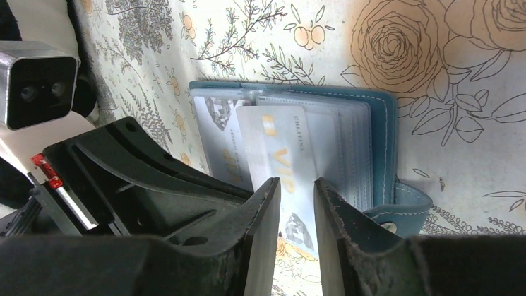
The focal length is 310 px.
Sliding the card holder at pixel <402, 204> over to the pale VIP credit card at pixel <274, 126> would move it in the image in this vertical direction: up.
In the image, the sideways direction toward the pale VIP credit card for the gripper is left.
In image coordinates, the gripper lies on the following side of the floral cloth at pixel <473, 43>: left.
